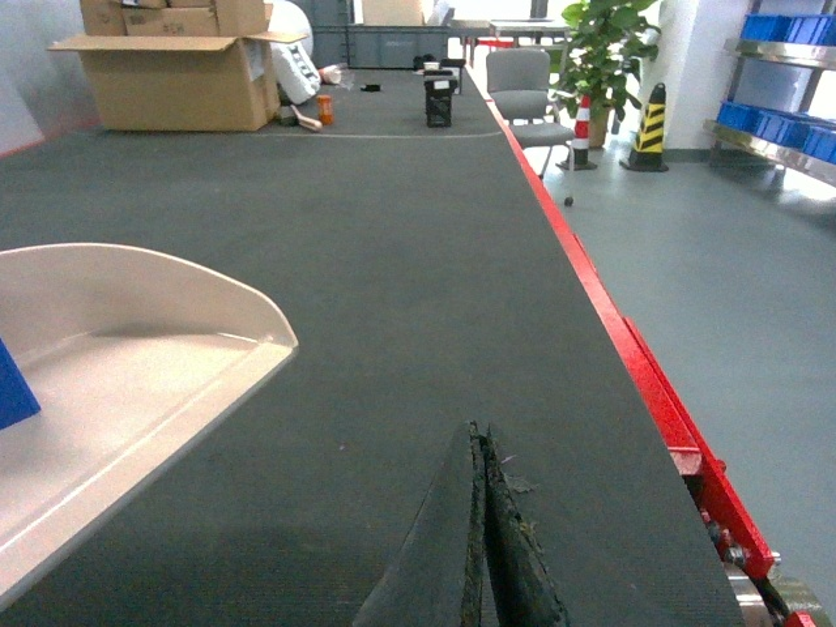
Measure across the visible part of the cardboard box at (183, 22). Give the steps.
Real span ~ 26.1 cm
Edges: (124, 22), (217, 22)
Span in pixels = 217 - 124 = 93 px
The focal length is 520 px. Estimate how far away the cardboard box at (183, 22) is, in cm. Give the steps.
Distance = focal length * real span / span in pixels = 520 * 26.1 / 93 = 145.9 cm
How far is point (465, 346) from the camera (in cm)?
58.9
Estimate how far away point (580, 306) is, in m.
0.666
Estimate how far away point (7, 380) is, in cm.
26.7
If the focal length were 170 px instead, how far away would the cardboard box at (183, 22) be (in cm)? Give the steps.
Distance = focal length * real span / span in pixels = 170 * 26.1 / 93 = 47.7 cm
